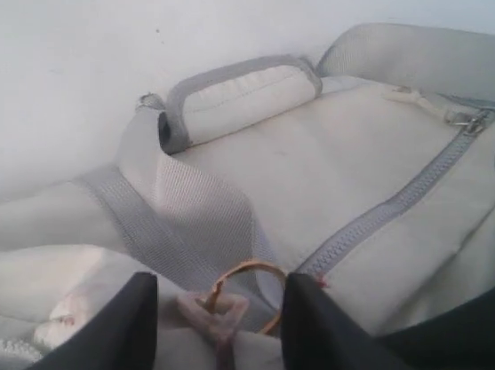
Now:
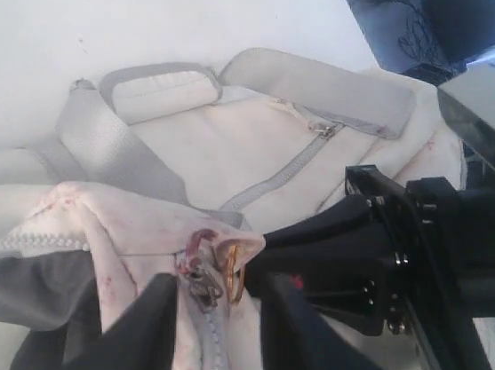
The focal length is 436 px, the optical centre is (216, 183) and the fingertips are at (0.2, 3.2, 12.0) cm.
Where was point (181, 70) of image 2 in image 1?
[268, 66]
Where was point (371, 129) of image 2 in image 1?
out of view
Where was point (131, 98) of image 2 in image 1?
[206, 110]
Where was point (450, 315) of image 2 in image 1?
out of view
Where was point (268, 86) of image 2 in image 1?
[384, 72]
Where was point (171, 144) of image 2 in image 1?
[257, 159]
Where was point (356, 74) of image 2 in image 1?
out of view
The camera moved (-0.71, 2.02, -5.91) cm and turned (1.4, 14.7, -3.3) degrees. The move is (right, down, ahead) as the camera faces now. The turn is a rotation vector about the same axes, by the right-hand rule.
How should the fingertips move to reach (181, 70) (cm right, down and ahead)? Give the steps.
In image 1: (268, 66)
Lens distortion: small
Corrected for the turn = (268, 66) rotated by (-1.4, -14.7, 3.3) degrees = (162, 77)
Parallax in x = 162 - 181 = -19 px
Pixels from centre = 162 - 216 = -54 px
Depth = (focal length * move right - pixels from centre * move ahead) / parallax = (436 * (-0.71) - (-54) * (-5.91)) / (-19) = (-309.56 - 319.14) / (-19) = -628.7 / (-19) = 33.1 cm
Right of the camera = (x - centre x) * depth / focal length = (181 - 216) * 33.1 / 436 = -2.7 cm
Down from the camera = (y - centre y) * depth / focal length = (70 - 183) * 33.1 / 436 = -8.6 cm
From the fingertips = (right, down, depth) - fingertips = (-2.7, -8.6, 33.1) - (0.2, 3.2, 12.0) = (-2.9, -11.8, 21.1) cm
Between the fingers? no
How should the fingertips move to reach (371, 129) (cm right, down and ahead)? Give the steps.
In image 1: out of view, so can't triangulate
Estimated depth ~ 31.6 cm
Right of the camera = (x - centre x) * depth / focal length = (371 - 216) * 31.6 / 436 = 11.2 cm
Down from the camera = (y - centre y) * depth / focal length = (129 - 183) * 31.6 / 436 = -3.9 cm
From the fingertips = (right, down, depth) - fingertips = (11.2, -3.9, 31.6) - (0.2, 3.2, 12.0) = (11.0, -7.1, 19.6) cm
Between the fingers? no
